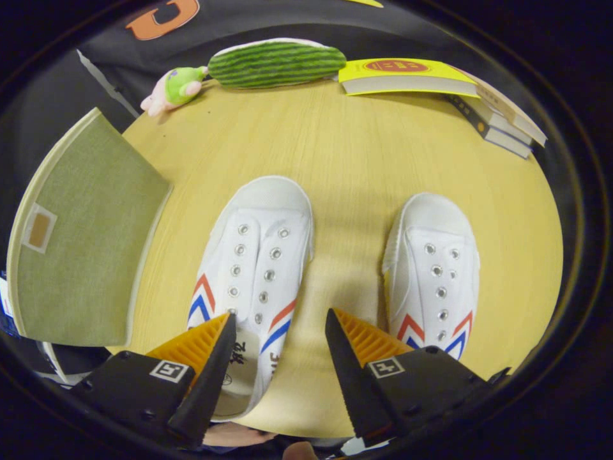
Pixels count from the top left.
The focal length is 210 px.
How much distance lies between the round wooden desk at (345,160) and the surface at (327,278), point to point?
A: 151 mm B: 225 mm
A: 151 mm
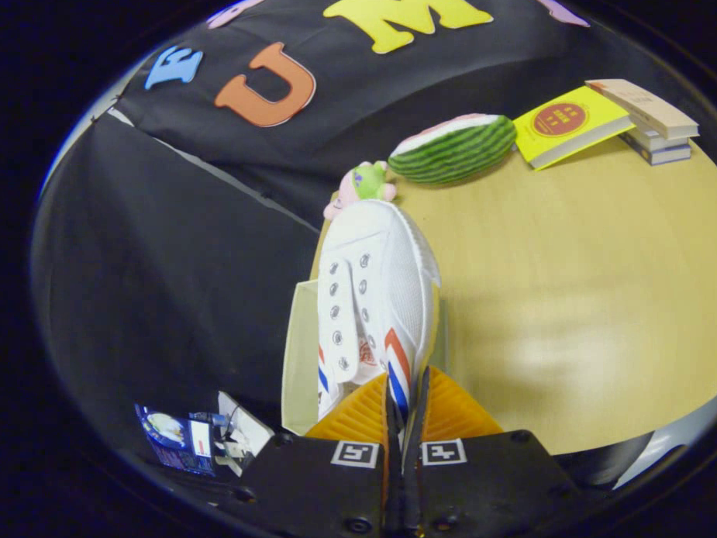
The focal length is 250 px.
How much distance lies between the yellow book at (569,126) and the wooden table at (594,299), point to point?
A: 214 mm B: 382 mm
B: 382 mm
